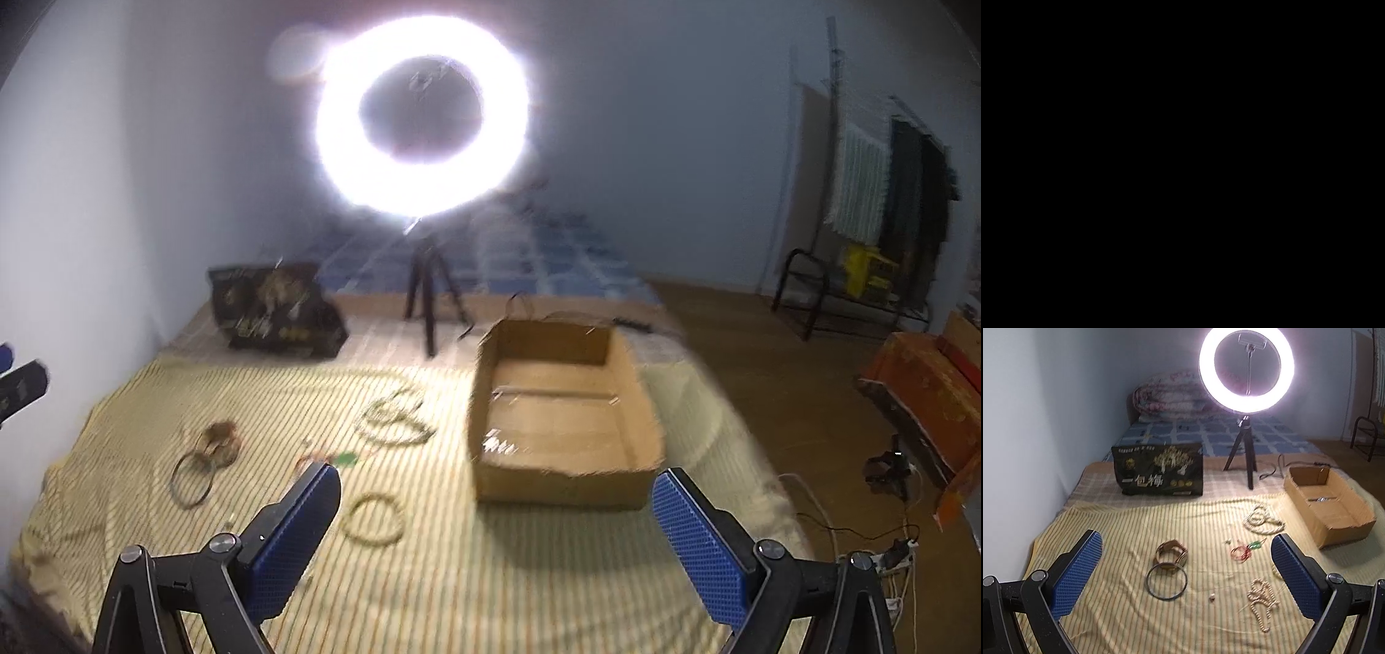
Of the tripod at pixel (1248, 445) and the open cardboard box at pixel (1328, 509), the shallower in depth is the open cardboard box.
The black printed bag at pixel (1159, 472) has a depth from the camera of 53 cm.
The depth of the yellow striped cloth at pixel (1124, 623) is 27 cm.
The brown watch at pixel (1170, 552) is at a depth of 40 cm.
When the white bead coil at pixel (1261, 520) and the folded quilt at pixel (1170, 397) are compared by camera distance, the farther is the folded quilt.
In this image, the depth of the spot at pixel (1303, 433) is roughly 181 cm.
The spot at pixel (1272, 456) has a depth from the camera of 74 cm.
